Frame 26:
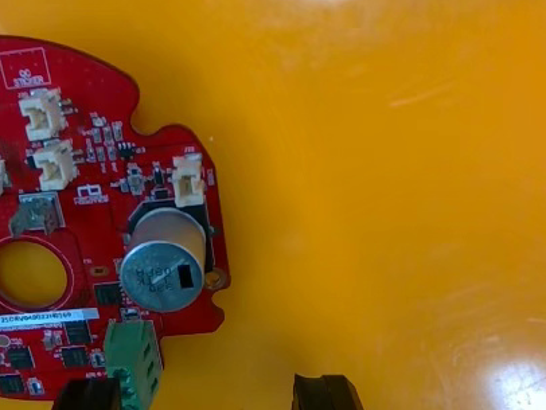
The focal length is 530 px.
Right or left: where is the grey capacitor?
left
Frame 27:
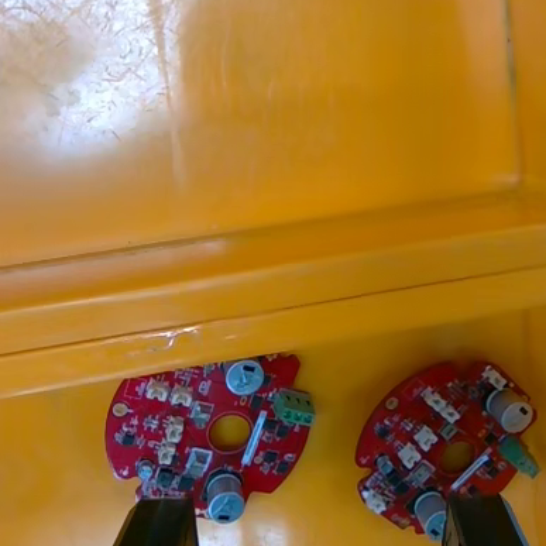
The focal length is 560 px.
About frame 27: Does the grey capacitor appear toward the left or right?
right
